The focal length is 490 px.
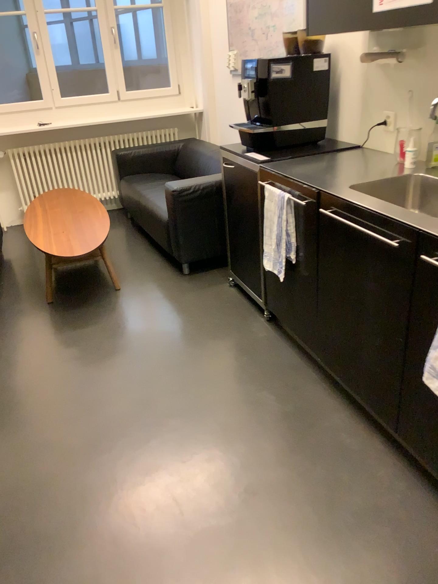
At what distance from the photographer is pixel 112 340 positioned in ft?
8.88

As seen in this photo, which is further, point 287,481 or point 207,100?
point 207,100

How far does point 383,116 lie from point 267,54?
1.38m

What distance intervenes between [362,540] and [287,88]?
207cm

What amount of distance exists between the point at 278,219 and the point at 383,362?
848 mm

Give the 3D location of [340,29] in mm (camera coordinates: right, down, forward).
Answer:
(498, -1045, 1983)

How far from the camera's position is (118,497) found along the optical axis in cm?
173

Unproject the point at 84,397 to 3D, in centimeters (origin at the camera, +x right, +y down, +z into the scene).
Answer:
(-62, 52, 227)

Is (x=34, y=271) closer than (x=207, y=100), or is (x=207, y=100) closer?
(x=34, y=271)

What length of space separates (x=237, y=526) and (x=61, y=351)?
1.46 meters

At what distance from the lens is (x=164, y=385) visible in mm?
2303

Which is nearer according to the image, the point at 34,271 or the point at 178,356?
the point at 178,356

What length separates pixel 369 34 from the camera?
2225mm

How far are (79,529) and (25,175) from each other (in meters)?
3.70

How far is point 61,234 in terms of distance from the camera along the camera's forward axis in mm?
3242

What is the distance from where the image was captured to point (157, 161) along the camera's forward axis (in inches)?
181

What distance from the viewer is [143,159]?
4.54m

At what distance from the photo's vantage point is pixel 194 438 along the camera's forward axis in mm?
1971

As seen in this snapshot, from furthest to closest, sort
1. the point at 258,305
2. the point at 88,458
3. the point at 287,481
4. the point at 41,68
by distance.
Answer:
1. the point at 41,68
2. the point at 258,305
3. the point at 88,458
4. the point at 287,481

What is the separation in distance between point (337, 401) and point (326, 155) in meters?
1.27

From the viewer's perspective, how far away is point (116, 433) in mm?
2027

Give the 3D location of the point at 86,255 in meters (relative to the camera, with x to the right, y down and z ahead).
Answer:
(-0.83, -0.19, 3.08)

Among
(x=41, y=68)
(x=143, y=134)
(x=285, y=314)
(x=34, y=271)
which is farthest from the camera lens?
(x=143, y=134)
